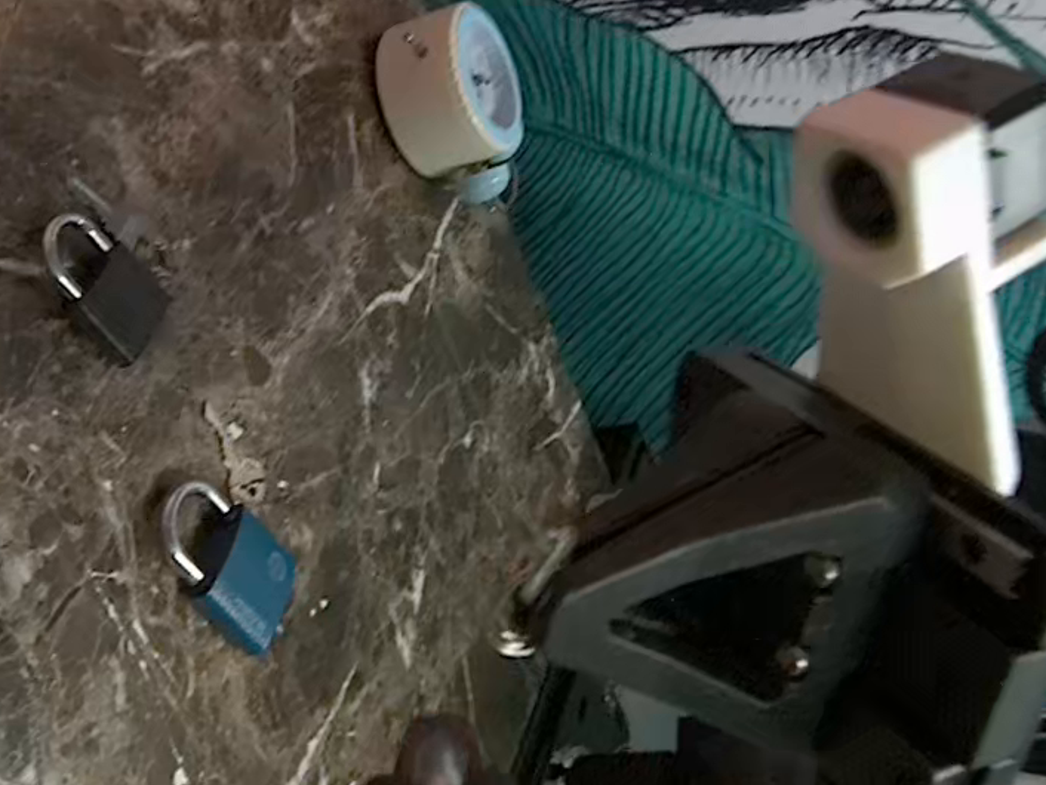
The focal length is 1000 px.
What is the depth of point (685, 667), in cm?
21.3
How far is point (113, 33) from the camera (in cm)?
38.9
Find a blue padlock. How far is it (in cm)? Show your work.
Location: (239, 568)
Endpoints: (169, 494), (282, 625)
Size in pixels = √((282 − 169)² + (625 − 494)²) = 173 px
True size ≈ 6.1 cm
Distance from the camera = focal length × true size / size in pixels = 1000 × 6.1 / 173 = 35.3 cm
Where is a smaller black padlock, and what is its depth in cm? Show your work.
Location: (110, 296)
Endpoints: (46, 230), (154, 334)
Size in pixels = √((154 − 46)² + (334 − 230)²) = 150 px
True size ≈ 4.8 cm
Distance from the camera = focal length × true size / size in pixels = 1000 × 4.8 / 150 = 32.0 cm
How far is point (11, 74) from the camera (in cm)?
34.1
